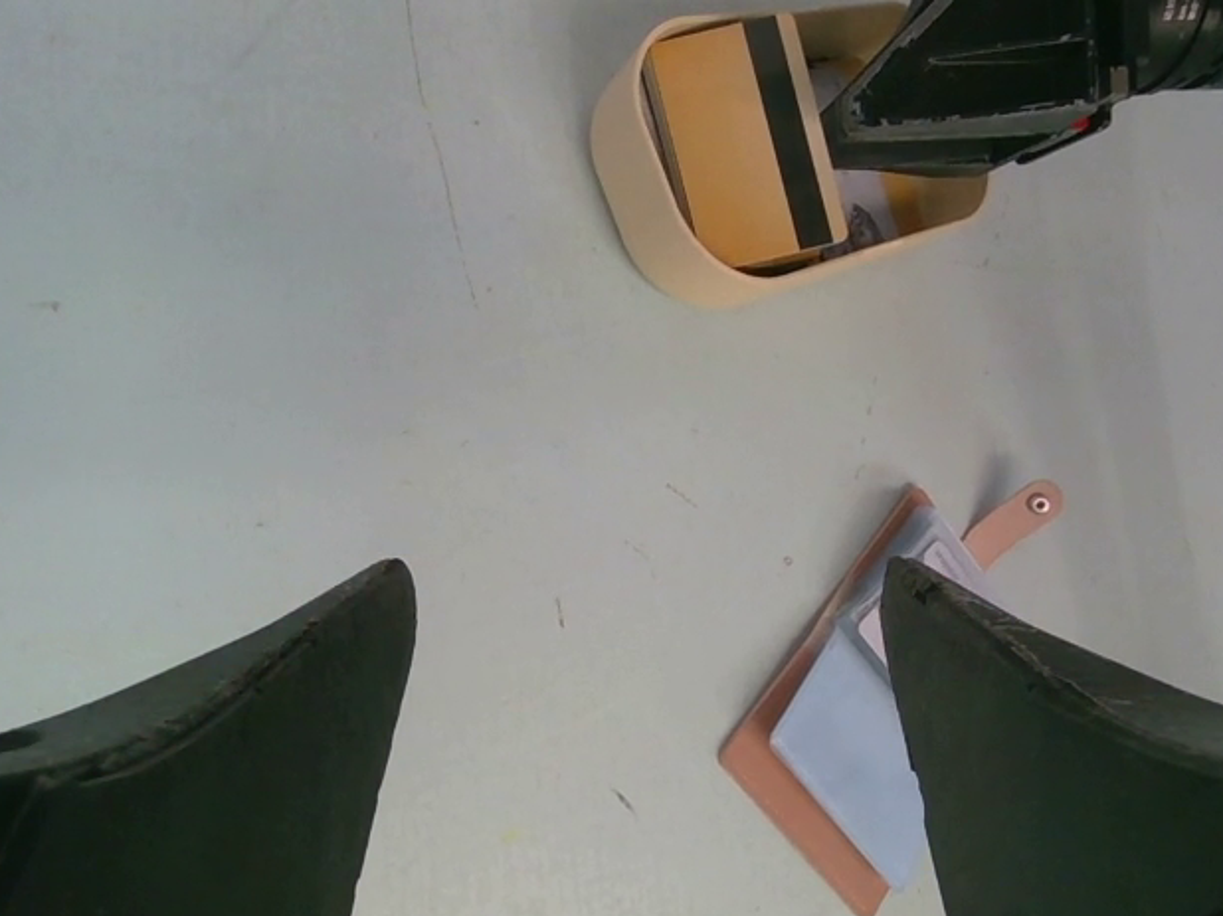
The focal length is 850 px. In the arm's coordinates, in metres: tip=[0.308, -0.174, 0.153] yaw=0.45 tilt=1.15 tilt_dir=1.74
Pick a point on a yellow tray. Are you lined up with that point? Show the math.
Yellow tray: at (614, 149)
Going straight down, the gripper lands at: (411, 606)
Offset right in the picture: about 0.060 m
Offset up in the picture: about 0.168 m
Picture right, in the arm's axes = (cos(yaw), sin(yaw)) = (cos(0.45), sin(0.45)) = (0.900, 0.435)
Picture up, in the arm's axes = (-sin(yaw), cos(yaw)) = (-0.435, 0.900)
Move = offset right * picture right + offset up * picture up = 0.060 * (0.900, 0.435) + 0.168 * (-0.435, 0.900) = (-0.019, 0.177) m
Target = tip + move = (0.308, -0.174) + (-0.019, 0.177) = (0.289, 0.003) m
Distance to move = sqrt((-0.019)^2 + 0.177^2) = 0.178 m
Lined up (within 0.02 m)? 0.178 >= 0.02, so no
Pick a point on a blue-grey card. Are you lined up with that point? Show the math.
Blue-grey card: at (842, 762)
Going straight down, the gripper lands at: (411, 606)
Offset right in the picture: about 0.170 m
Offset up in the picture: about -0.059 m
Picture right, in the arm's axes = (cos(yaw), sin(yaw)) = (cos(0.45), sin(0.45)) = (0.900, 0.435)
Picture up, in the arm's axes = (-sin(yaw), cos(yaw)) = (-0.435, 0.900)
Move = offset right * picture right + offset up * picture up = 0.170 * (0.900, 0.435) + (-0.059) * (-0.435, 0.900) = (0.179, 0.021) m
Target = tip + move = (0.308, -0.174) + (0.179, 0.021) = (0.487, -0.153) m
Distance to move = sqrt(0.179^2 + 0.021^2) = 0.180 m
Lined up (within 0.02 m)? 0.180 >= 0.02, so no
